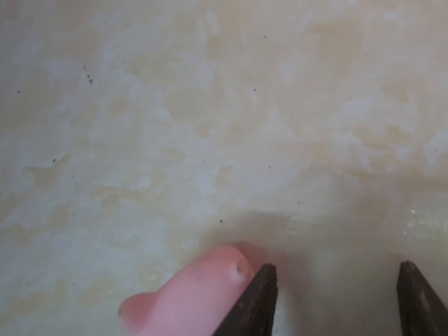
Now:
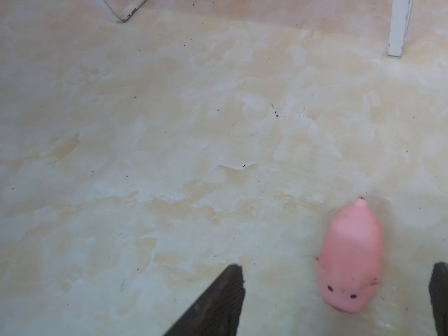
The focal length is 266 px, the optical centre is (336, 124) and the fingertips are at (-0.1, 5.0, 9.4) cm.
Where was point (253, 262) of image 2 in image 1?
[72, 283]
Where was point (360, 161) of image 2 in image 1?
[195, 119]
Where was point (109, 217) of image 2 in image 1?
out of view
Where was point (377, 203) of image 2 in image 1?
[216, 172]
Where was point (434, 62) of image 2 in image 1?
out of view
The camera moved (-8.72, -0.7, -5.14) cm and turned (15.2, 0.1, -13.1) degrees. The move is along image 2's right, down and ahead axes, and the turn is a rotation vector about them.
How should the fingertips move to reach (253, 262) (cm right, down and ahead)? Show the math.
Same point in image 1: (72, 283)
Lens distortion: small
Corrected for the turn = (72, 283) rotated by (-15.2, -0.1, 13.1) degrees = (-24, 314)
Shift in x = -24 - 253 = -277 px
Pixels from centre = -24 - 336 = -360 px
Depth = (focal length · move right - pixels from centre · move ahead) / shift = (266 · (-8.72) - (-360) · (-5.14)) / (-277) = (-2319.52 - 1850.4) / (-277) = -4169.92 / (-277) = 15.1 cm
Right of the camera ≈ -4.7 cm
Down from the camera ≈ 7.3 cm
From the fingertips = (right, down, depth) - fingertips = (-4.7, 7.3, 15.1) - (-0.1, 5.0, 9.4) = (-4.6, 2.3, 5.7) cm
Is that point where the fingertips would close? no
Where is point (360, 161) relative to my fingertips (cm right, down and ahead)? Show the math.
Same point in image 1: (195, 119)
Lens distortion: small
Corrected for the turn = (195, 119) rotated by (-15.2, -0.1, 13.1) degrees = (189, 157)
Shift in x = 189 - 360 = -171 px
Pixels from centre = 189 - 336 = -147 px
Depth = (focal length · move right - pixels from centre · move ahead) / shift = (266 · (-8.72) - (-147) · (-5.14)) / (-171) = (-2319.52 - 755.58) / (-171) = -3075.1 / (-171) = 18.0 cm
Right of the camera ≈ 1.7 cm
Down from the camera ≈ 2.3 cm
From the fingertips = (right, down, depth) - fingertips = (1.7, 2.3, 18.0) - (-0.1, 5.0, 9.4) = (1.8, -2.7, 8.6) cm
Is that point where the fingertips would close? no
